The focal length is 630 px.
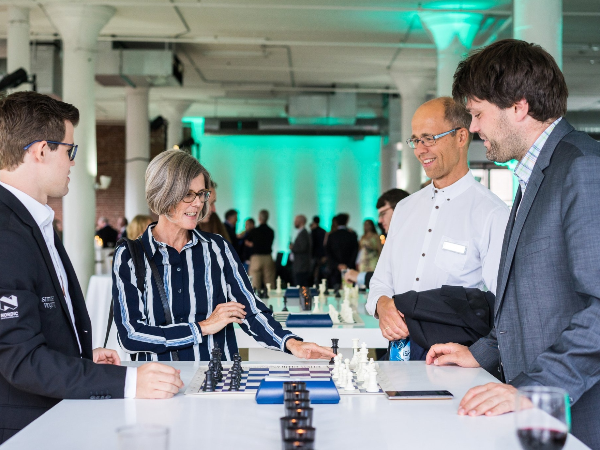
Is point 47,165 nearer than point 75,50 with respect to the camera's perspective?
Yes

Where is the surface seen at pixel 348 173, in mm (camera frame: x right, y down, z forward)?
(1363, -1461, 17798)

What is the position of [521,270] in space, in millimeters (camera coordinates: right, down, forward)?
(557, 114, 1605)

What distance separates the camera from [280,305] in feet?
14.5

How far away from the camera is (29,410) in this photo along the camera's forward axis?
155 centimetres

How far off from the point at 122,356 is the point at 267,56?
26.7ft

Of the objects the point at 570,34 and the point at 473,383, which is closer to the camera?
the point at 473,383

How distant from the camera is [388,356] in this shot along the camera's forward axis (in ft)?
8.66

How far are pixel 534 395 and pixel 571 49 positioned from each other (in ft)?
35.7

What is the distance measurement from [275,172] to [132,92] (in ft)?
20.5

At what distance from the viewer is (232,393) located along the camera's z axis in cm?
159

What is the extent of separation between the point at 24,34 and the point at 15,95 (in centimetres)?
790

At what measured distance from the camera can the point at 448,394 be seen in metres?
1.53

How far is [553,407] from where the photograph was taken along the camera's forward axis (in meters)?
0.95

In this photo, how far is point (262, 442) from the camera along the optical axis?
3.99ft

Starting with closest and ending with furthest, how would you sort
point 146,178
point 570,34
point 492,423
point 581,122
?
1. point 492,423
2. point 146,178
3. point 570,34
4. point 581,122

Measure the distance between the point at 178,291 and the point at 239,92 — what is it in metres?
12.5

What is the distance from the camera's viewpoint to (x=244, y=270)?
243 cm

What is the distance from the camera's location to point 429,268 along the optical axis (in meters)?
2.52

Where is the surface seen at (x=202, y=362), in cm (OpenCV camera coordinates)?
(-32, 45, 204)

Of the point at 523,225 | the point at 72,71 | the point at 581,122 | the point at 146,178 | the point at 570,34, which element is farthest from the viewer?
the point at 581,122

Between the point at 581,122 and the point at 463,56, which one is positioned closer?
the point at 463,56

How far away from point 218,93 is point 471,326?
12.8 m
